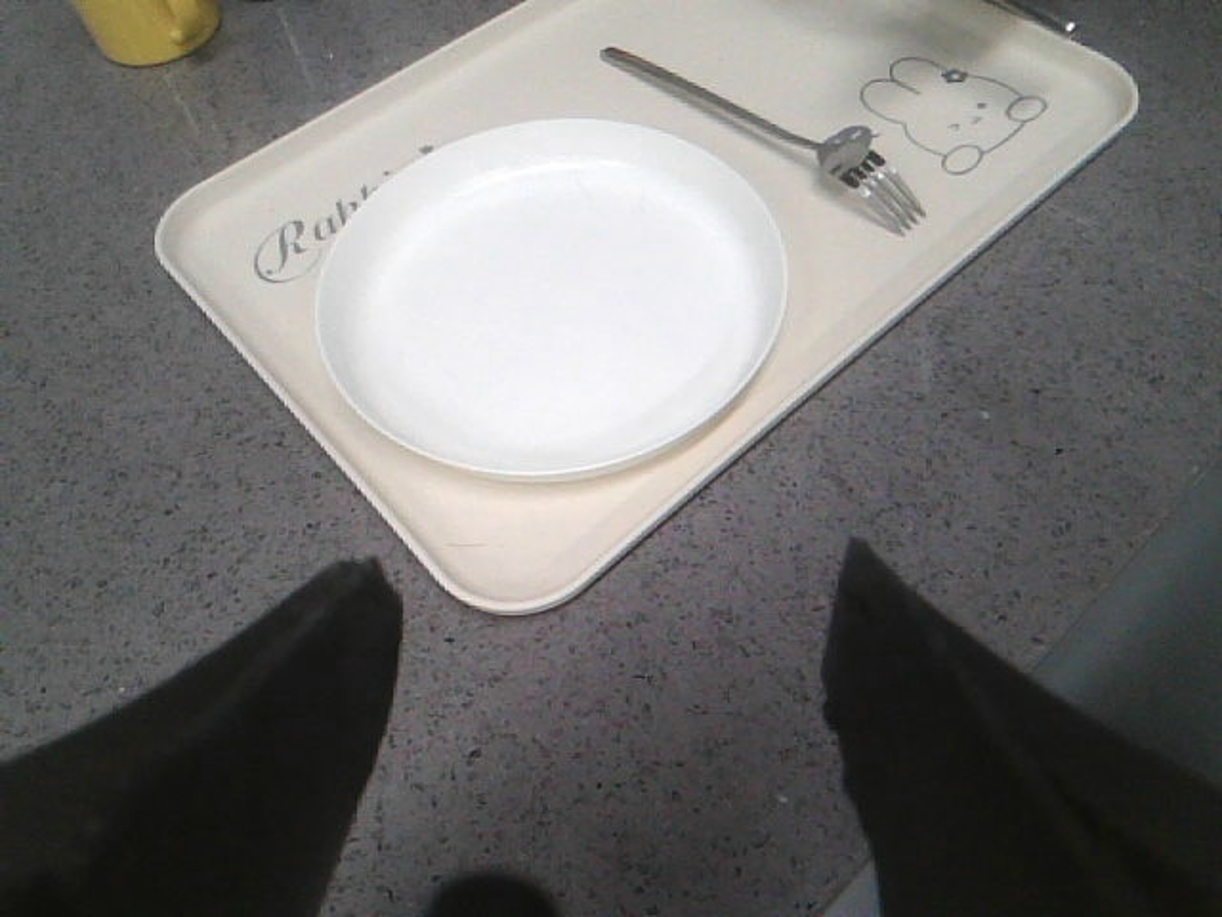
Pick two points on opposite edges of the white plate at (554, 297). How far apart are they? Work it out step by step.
Actual span ~ 18.0 cm
Opposite edges: (317, 299), (783, 299)
Span in the image = 783 - 317 = 466 px
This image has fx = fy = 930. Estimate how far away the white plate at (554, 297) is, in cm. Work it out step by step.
Depth = focal length * actual span / span in the image = 930 * 18.0 / 466 = 35.9 cm
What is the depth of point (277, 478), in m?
0.346
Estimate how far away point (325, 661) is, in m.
0.097
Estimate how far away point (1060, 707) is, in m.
0.083
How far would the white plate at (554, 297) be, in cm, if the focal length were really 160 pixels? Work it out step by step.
Depth = focal length * actual span / span in the image = 160 * 18.0 / 466 = 6.2 cm
